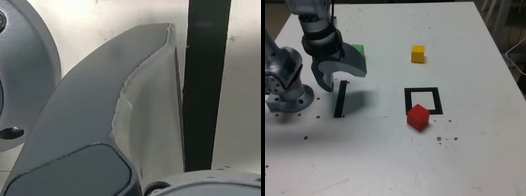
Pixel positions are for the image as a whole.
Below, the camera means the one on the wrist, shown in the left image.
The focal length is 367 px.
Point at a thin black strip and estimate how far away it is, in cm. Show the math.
Position in the image: (209, 37)
Edge pixels: (187, 43), (225, 47)
Size in the image = sqrt((225 - 187)^2 + (47 - 43)^2) = 38 px
Real size: about 1.9 cm
Distance from the camera = focal length * real size / size in the image = 367 * 1.9 / 38 = 18.3 cm
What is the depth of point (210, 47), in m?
0.185
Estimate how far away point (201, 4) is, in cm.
17.4
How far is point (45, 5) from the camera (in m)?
0.174
